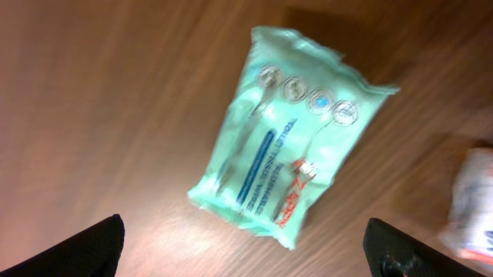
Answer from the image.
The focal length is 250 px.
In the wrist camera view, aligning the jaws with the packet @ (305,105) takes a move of 3.3 centimeters right and 3.0 centimeters up.
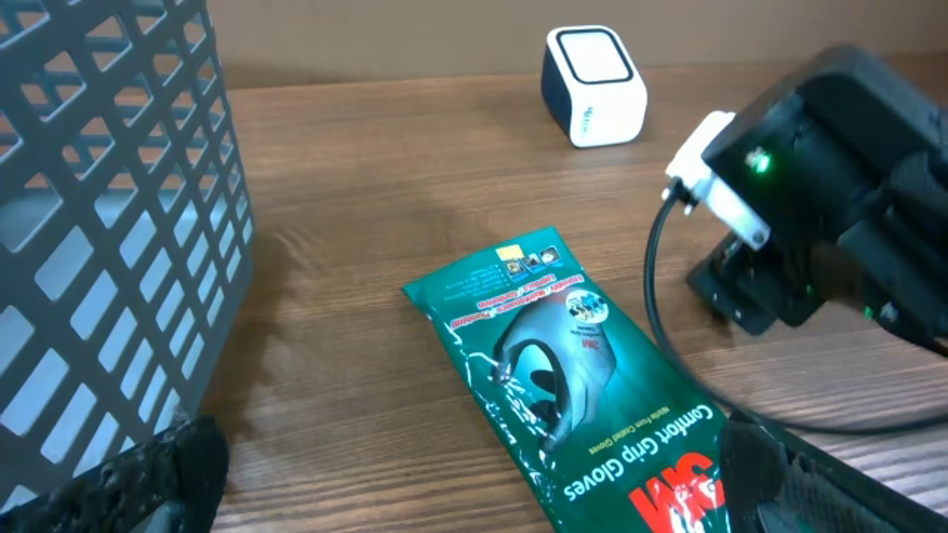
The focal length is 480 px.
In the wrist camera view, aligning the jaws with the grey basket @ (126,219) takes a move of 14.1 centimeters left and 0.5 centimeters up.
